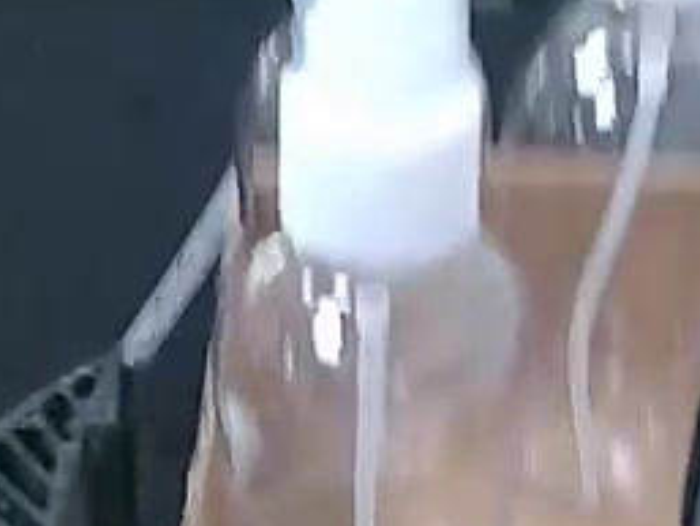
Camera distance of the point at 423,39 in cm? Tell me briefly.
In this image, the depth of the point at 423,39 is roughly 13.4 cm.

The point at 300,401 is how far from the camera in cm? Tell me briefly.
Along the camera's viewing axis, the point at 300,401 is 15.8 cm out.

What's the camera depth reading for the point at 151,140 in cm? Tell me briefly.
The camera is separated from the point at 151,140 by 30.9 cm.

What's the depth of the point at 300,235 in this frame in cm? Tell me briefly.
Along the camera's viewing axis, the point at 300,235 is 14.9 cm out.

